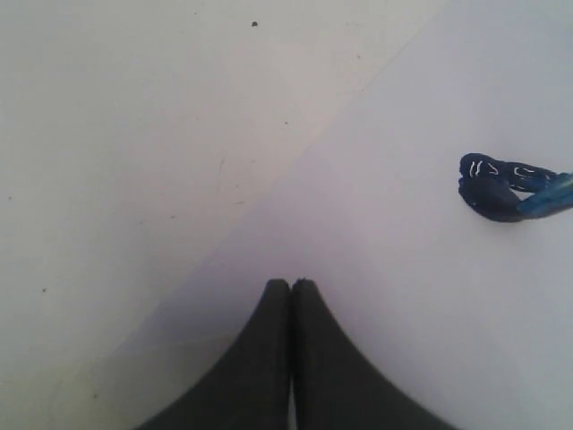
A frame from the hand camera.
Q: checking depth order, the spot at pixel x=56, y=399 or the spot at pixel x=483, y=37 nearer the camera?
A: spot at pixel x=56, y=399
Q: Using depth, how far is the paper near x=421, y=268 from the spot at pixel x=501, y=235, in centimeters? Leave out the unit.
A: 4.6
Q: What depth would a depth sensor at the camera report for the paper near x=421, y=268, in centimeters? Leave out the unit.
A: 16.3
Q: Is the spot at pixel x=501, y=235 less than 9 cm out from the lens?
A: nope
Q: If I'm looking through this camera, how far away is the spot at pixel x=380, y=121, in centimeters? Leave out the unit.
A: 19.2
Q: I'd like the distance from the camera to the spot at pixel x=66, y=364. In centimeters, please. Leave out the unit.
A: 11.0
